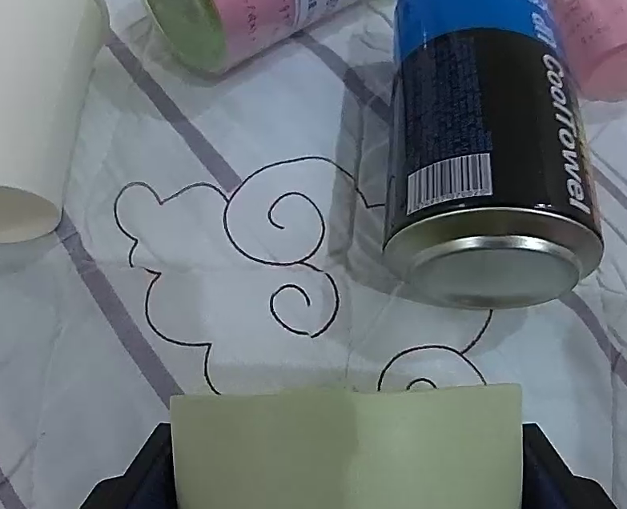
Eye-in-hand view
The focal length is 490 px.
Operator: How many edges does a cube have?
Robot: Twelve edges
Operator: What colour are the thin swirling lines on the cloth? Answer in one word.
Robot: Black
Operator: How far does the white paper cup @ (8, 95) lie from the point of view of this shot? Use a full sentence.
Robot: The white paper cup @ (8, 95) is at a depth of 12.8 centimeters.
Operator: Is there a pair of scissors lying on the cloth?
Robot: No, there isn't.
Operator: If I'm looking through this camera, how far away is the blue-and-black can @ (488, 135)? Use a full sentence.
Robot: The blue-and-black can @ (488, 135) has a depth from the camera of 11.7 centimeters.
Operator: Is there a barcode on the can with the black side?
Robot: Yes, there is.
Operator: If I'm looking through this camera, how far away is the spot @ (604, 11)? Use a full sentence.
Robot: Along the camera's viewing axis, the spot @ (604, 11) is 16.8 centimeters out.
